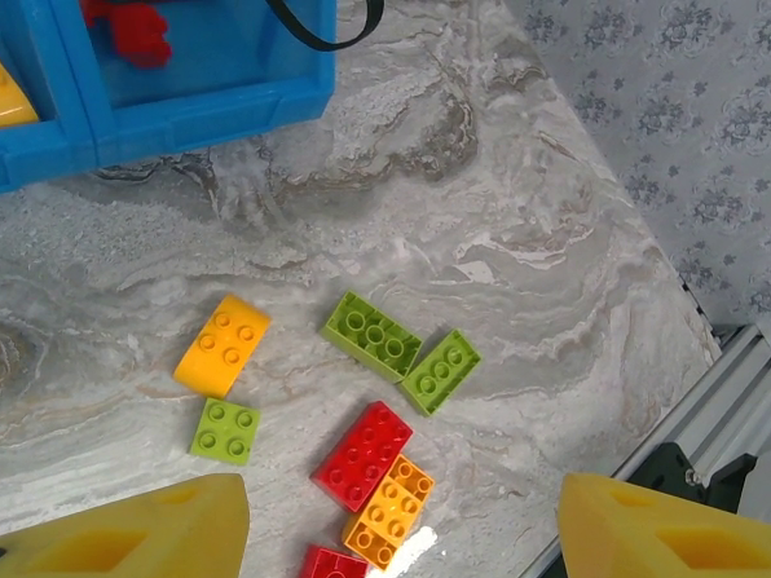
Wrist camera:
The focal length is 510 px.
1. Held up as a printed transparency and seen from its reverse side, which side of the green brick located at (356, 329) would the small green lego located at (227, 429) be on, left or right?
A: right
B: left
A
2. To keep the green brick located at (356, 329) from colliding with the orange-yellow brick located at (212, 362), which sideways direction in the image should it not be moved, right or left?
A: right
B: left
B
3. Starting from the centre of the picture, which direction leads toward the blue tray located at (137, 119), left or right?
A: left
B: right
A
